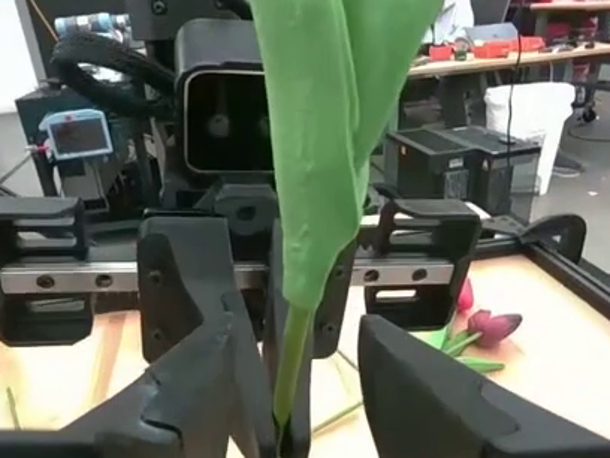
From the fingertips, the distance to the green stem at pixel [301, 315] comes to 0.5 centimetres.
